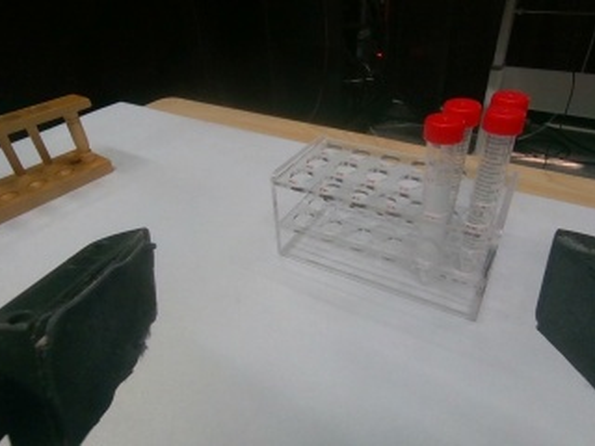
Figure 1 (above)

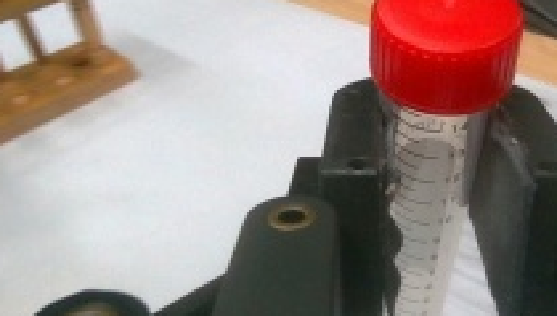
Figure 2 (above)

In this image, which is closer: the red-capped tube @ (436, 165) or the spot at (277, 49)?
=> The red-capped tube @ (436, 165) is closer.
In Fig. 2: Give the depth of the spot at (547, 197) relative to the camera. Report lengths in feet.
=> The camera is 0.2 feet from the spot at (547, 197).
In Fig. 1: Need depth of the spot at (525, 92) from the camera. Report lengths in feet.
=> Depth: 4.9 feet.
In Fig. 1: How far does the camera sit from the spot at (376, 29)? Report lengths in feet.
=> That's 6.6 feet.
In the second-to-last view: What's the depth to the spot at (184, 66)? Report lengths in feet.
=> Maybe 5.3 feet.
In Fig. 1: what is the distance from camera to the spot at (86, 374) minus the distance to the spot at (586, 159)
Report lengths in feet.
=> About -5.2 feet.
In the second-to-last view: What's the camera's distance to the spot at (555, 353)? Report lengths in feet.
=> That's 0.8 feet.
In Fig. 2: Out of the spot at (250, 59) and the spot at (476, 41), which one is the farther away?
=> I think the spot at (250, 59).
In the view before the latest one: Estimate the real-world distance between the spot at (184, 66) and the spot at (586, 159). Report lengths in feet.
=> That's roughly 5.5 feet.
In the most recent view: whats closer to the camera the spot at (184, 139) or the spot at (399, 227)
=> The spot at (399, 227), I think.
